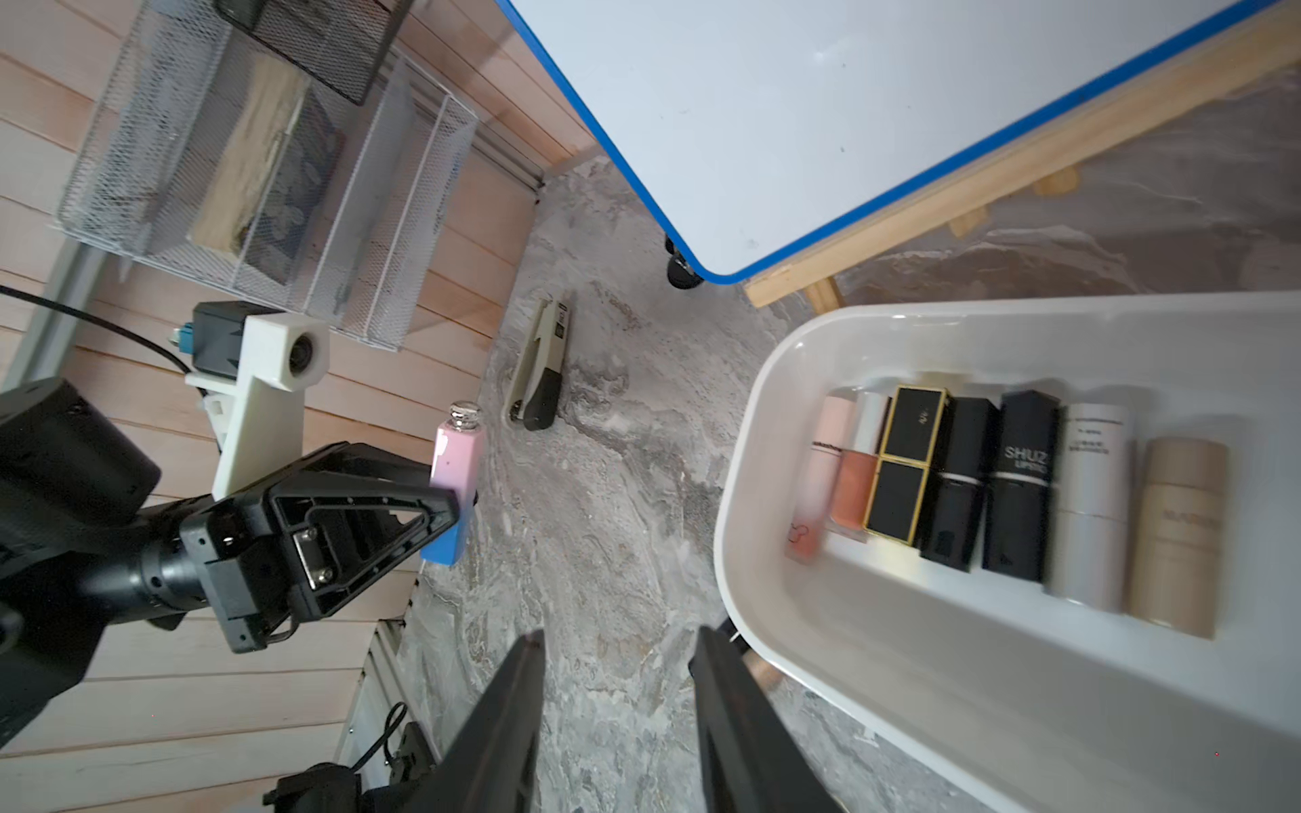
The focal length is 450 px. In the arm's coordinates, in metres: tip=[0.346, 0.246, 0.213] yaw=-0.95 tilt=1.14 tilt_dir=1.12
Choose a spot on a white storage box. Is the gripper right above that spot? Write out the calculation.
White storage box: pixel (1068, 706)
Where the gripper would land: (937, 654)
Gap right in the image ≈ 0.042 m
Gap up in the image ≈ -0.017 m
Image right, in the arm's axes = (cos(yaw), sin(yaw)) = (cos(-0.95), sin(-0.95)) = (0.582, -0.813)
Image up, in the arm's axes = (-sin(yaw), cos(yaw)) = (0.813, 0.582)
Move = gap right · image right + gap up · image up = 0.042 · (0.582, -0.813) + (-0.017) · (0.813, 0.582) = (0.011, -0.044) m
Goal = tip + move = (0.346, 0.246) + (0.011, -0.044) = (0.357, 0.202) m
Length of the move = √(0.011² + (-0.044)²) = 0.045 m
Lined up (within 0.02 m)? 0.045 ≥ 0.02, so no
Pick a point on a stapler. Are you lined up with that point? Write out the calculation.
Stapler: pixel (535, 385)
Where the gripper would land: (937, 654)
Gap right in the image ≈ -0.324 m
Gap up in the image ≈ 0.247 m
Image right, in the arm's axes = (cos(yaw), sin(yaw)) = (cos(-0.95), sin(-0.95)) = (0.582, -0.813)
Image up, in the arm's axes = (-sin(yaw), cos(yaw)) = (0.813, 0.582)
Move = gap right · image right + gap up · image up = -0.324 · (0.582, -0.813) + 0.247 · (0.813, 0.582) = (0.012, 0.407) m
Goal = tip + move = (0.346, 0.246) + (0.012, 0.407) = (0.358, 0.653) m
Length of the move = √(0.012² + 0.407²) = 0.407 m
Lined up (within 0.02 m)? 0.407 ≥ 0.02, so no
